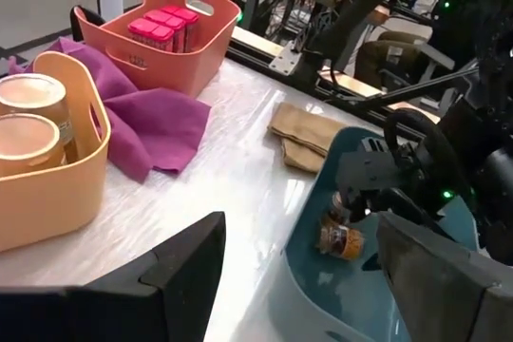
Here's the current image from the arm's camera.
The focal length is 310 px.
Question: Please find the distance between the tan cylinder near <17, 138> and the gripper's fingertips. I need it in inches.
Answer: 11.0 in

